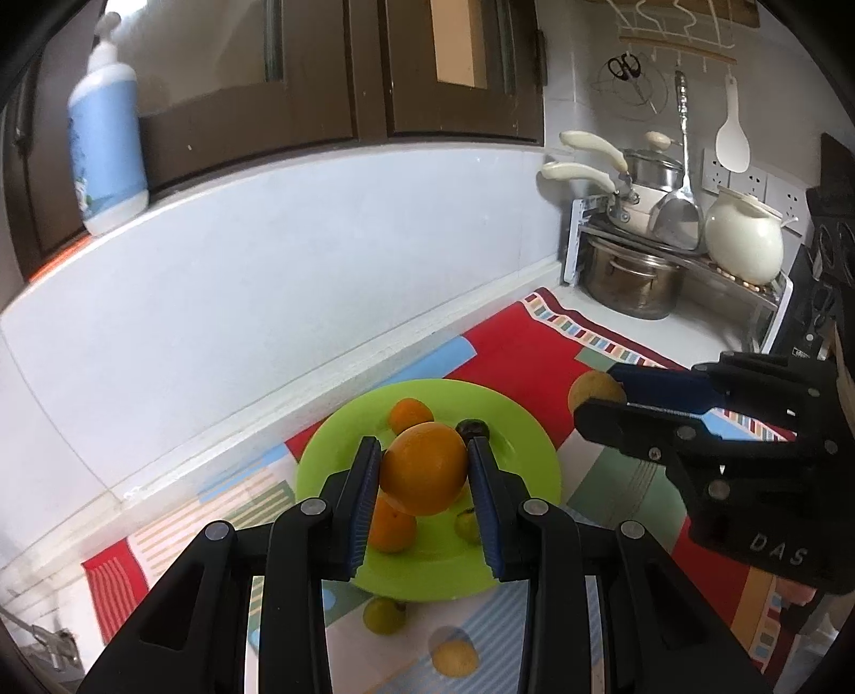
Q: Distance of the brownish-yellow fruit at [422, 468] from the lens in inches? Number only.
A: 4.1
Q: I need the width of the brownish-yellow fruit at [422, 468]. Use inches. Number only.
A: 1.2
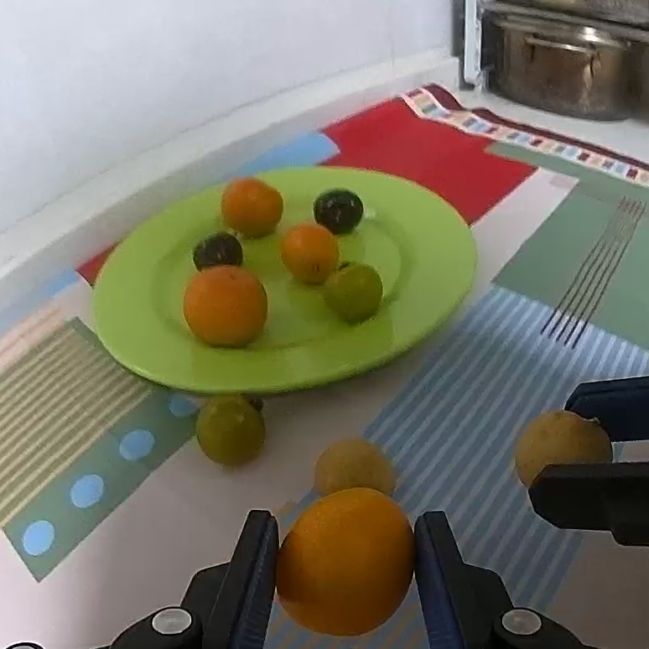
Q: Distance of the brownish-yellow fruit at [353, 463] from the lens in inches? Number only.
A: 7.0
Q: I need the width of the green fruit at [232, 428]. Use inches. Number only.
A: 1.1
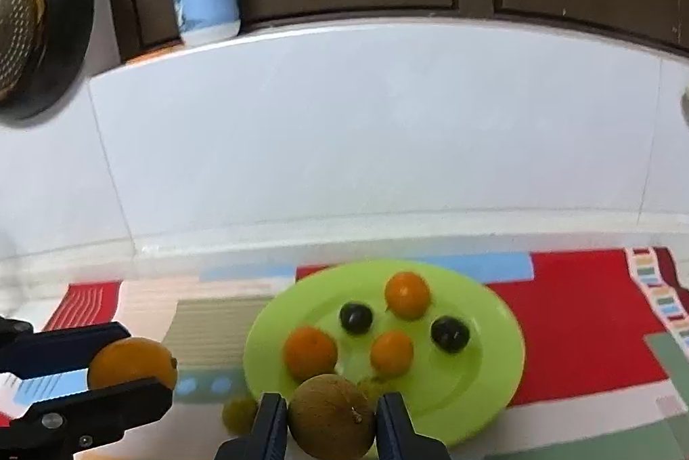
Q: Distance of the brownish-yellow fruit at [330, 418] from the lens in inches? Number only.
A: 4.3
